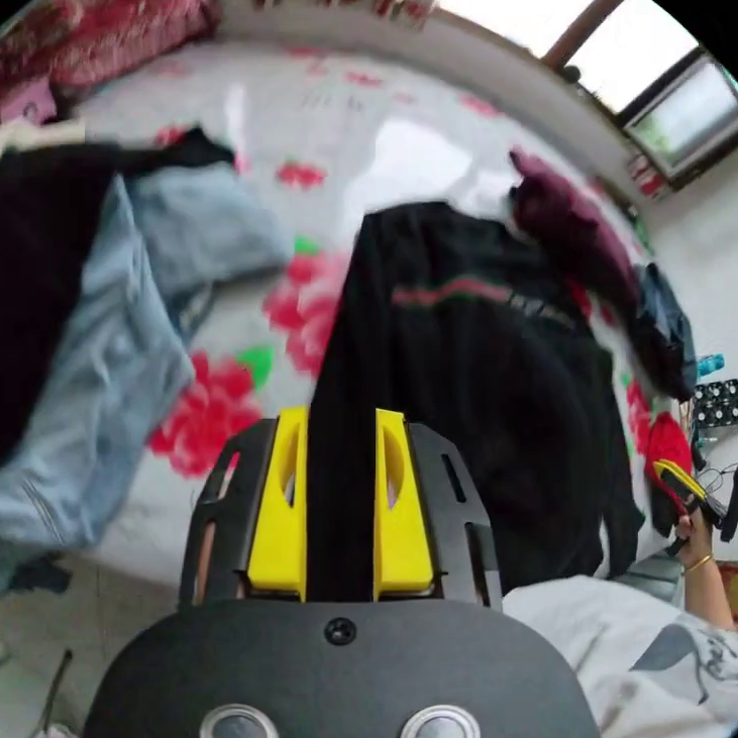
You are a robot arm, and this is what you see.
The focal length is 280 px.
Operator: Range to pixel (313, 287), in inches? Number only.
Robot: 13.1
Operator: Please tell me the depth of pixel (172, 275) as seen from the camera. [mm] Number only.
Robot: 236
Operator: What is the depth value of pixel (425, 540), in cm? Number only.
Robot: 6.5
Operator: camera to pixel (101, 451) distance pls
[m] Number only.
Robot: 0.182
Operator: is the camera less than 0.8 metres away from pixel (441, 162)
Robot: Yes
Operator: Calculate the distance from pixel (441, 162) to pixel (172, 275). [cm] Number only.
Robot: 61.7
